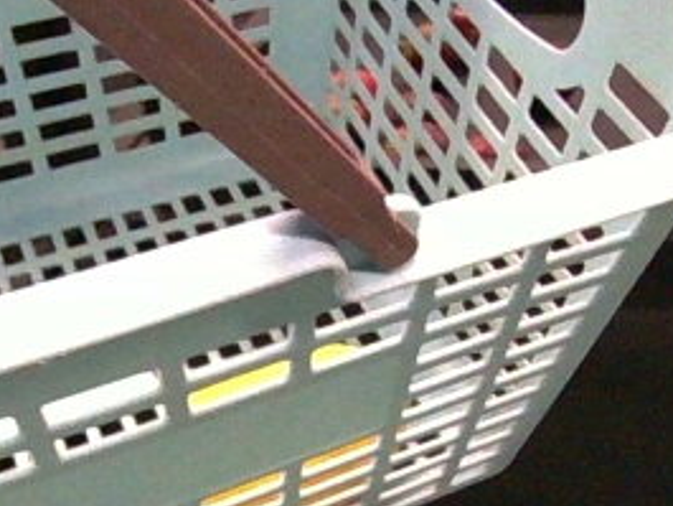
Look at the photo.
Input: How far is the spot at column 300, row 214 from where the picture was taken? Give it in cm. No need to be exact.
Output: 19 centimetres
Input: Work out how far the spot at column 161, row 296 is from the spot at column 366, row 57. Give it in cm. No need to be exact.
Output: 27 centimetres
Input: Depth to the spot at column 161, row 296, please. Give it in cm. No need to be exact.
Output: 17 centimetres
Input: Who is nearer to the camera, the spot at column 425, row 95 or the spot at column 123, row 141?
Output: The spot at column 425, row 95
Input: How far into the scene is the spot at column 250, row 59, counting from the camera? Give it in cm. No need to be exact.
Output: 15 centimetres
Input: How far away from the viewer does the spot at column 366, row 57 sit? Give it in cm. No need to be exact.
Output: 43 centimetres
